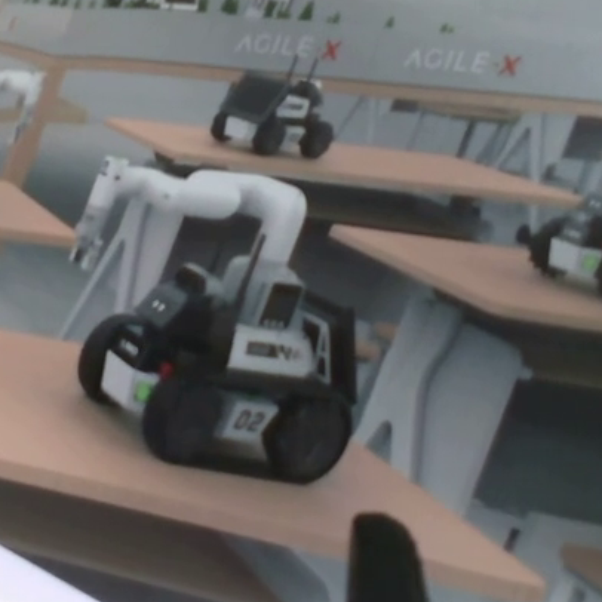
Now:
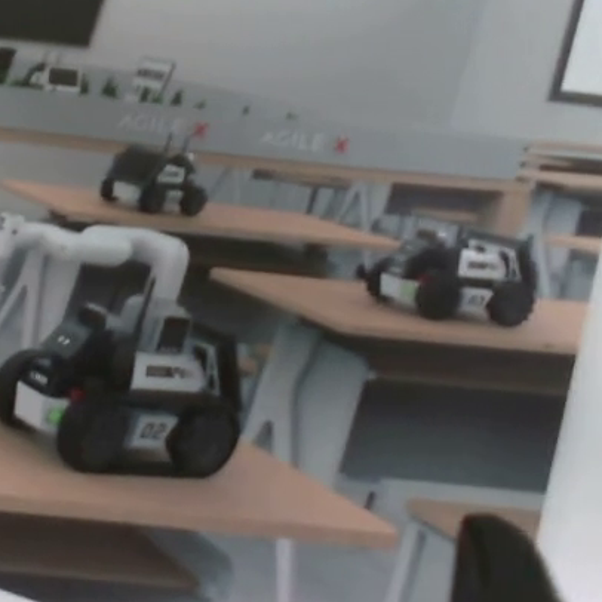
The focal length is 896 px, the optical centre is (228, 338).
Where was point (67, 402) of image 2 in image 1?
[157, 378]
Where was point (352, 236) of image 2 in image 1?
[515, 187]
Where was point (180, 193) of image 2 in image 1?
[301, 130]
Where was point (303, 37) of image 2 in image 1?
out of view
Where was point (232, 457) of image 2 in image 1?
[339, 462]
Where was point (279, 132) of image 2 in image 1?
[430, 51]
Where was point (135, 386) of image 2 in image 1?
[233, 365]
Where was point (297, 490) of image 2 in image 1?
[417, 513]
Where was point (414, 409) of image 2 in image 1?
[582, 424]
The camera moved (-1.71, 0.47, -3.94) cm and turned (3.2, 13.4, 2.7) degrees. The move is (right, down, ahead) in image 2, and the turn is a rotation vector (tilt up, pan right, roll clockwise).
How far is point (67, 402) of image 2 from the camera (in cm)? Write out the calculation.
Match in image 1: (157, 378)
Lens distortion: small
With the camera's turn undone = (157, 378) rotated by (-3.2, -13.4, -2.7) degrees = (-59, 440)
Disparity in x = -59 - 67 = -126 px
Pixels from centre = -59 - 228 = -287 px
Depth = (focal length × move right - pixels from centre × move ahead) / disparity = (896 × (-1.71) - (-287) × (-3.94)) / (-126) = (-1532.16 - 1130.78) / (-126) = -2662.94 / (-126) = 21.1 cm
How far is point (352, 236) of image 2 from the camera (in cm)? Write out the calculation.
Match in image 1: (515, 187)
Lens distortion: small
With the camera's turn undone = (515, 187) rotated by (-3.2, -13.4, -2.7) degrees = (289, 236)
Disparity in x = 289 - 352 = -63 px
Pixels from centre = 289 - 228 = 61 px
Depth = (focal length × move right - pixels from centre × move ahead) / disparity = (896 × (-1.71) - 61 × (-3.94)) / (-63) = (-1532.16 - (-240.34)) / (-63) = -1291.82 / (-63) = 20.5 cm
